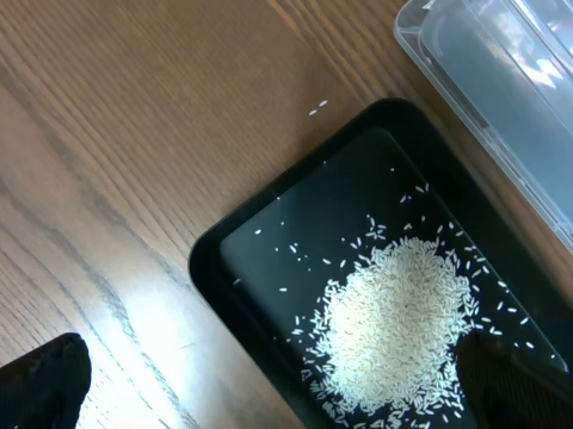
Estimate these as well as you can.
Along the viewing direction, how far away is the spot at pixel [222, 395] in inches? Roughly 11.1 inches.
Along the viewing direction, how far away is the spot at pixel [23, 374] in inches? Roughly 2.8 inches.
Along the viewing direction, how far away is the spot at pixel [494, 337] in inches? Roughly 11.7 inches.
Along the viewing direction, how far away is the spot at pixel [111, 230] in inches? Roughly 10.9 inches.
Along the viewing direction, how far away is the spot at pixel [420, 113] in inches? Roughly 11.3 inches.
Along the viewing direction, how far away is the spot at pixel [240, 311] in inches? Roughly 11.1 inches.
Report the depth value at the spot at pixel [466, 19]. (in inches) Roughly 11.6 inches.
